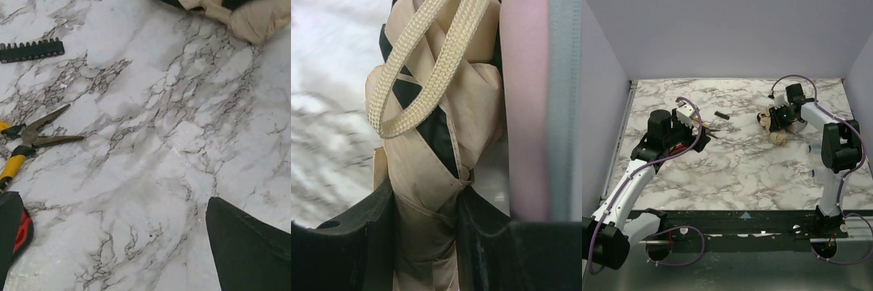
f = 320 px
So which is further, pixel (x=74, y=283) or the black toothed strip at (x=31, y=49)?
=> The black toothed strip at (x=31, y=49).
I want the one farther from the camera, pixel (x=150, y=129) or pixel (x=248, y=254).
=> Pixel (x=150, y=129).
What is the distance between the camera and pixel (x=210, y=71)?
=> About 0.425 metres.
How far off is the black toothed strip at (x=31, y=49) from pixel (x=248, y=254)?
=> About 0.371 metres.
